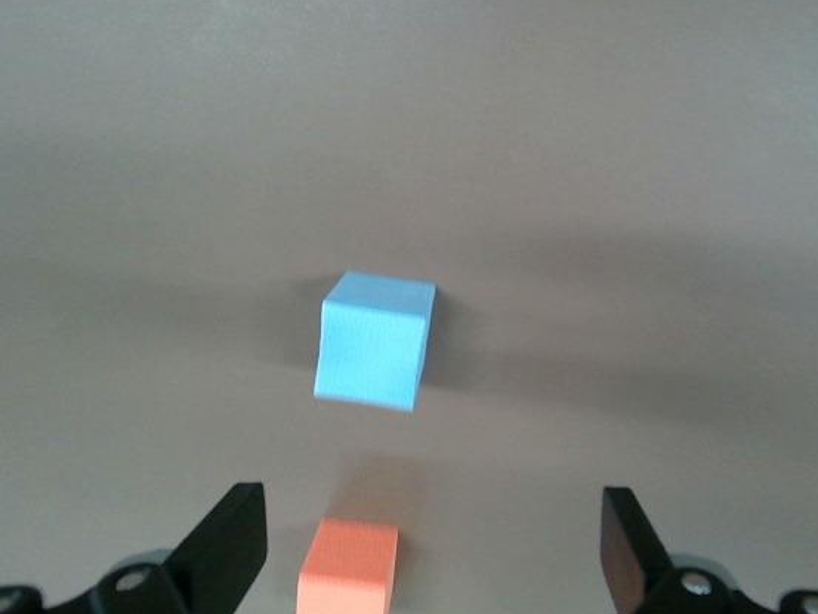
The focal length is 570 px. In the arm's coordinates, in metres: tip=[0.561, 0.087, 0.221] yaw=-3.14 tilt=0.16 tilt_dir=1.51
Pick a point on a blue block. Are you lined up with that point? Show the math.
Blue block: at (373, 341)
Going straight down, the gripper lands at: (460, 287)
Offset right in the image ≈ -0.048 m
Offset up in the image ≈ -0.014 m
Image right, in the arm's axes = (cos(yaw), sin(yaw)) = (cos(-3.14), sin(-3.14)) = (-1.000, -0.002)
Image up, in the arm's axes = (-sin(yaw), cos(yaw)) = (0.002, -1.000)
Move = offset right · image right + offset up · image up = -0.048 · (-1.000, -0.002) + (-0.014) · (0.002, -1.000) = (0.048, 0.014) m
New position = tip + move = (0.561, 0.087) + (0.048, 0.014) = (0.609, 0.101) m
Distance to move = √(0.048² + 0.014²) = 0.050 m
Lined up (within 0.02 m)? 0.050 ≥ 0.02, so no
